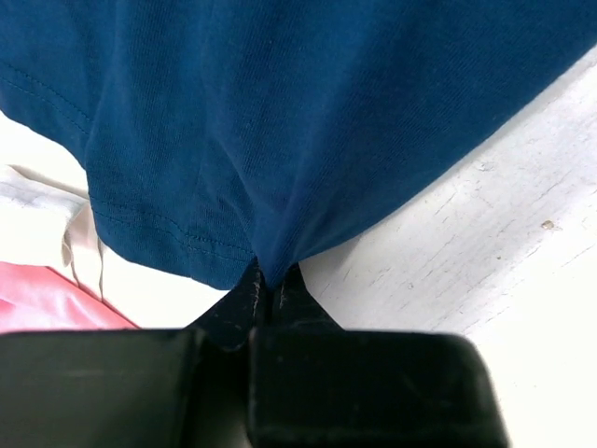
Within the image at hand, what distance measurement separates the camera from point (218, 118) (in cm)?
12.0

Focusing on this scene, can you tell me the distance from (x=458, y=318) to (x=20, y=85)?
194 mm

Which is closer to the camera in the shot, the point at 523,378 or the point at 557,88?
the point at 557,88

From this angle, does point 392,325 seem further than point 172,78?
Yes

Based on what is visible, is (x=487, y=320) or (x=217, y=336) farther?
(x=487, y=320)

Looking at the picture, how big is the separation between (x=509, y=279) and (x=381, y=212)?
1.85 inches

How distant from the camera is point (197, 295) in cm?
18.4

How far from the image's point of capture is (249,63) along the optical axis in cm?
10.4

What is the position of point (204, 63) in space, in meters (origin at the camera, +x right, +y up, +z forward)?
(-0.027, 0.051, 0.113)

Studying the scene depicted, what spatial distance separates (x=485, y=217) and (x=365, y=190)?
37mm

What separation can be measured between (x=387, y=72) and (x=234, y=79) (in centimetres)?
4.4

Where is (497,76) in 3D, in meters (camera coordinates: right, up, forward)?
(0.051, 0.037, 0.089)

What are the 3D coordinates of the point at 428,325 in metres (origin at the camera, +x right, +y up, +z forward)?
(0.053, -0.037, 0.140)

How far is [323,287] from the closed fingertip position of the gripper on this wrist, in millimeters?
20

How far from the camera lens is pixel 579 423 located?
13.9 cm

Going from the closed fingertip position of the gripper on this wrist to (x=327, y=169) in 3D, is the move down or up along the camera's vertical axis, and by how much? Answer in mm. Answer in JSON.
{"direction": "up", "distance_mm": 34}

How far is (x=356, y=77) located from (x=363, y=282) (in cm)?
7.6

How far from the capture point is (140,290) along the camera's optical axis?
0.201m

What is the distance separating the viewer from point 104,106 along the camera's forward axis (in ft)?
0.451

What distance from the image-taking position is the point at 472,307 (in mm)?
129

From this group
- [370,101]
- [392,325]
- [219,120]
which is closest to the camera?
[370,101]

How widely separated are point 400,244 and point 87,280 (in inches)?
7.10

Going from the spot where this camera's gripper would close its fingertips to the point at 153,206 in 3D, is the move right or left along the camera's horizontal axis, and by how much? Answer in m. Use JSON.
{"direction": "left", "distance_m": 0.054}

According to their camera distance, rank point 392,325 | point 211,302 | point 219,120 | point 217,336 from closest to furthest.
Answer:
point 217,336 < point 219,120 < point 392,325 < point 211,302

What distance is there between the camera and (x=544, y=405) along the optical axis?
0.141m

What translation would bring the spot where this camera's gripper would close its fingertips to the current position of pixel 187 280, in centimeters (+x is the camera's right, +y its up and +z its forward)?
(-4.6, -0.9, 3.1)

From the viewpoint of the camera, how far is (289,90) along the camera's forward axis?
10.7cm
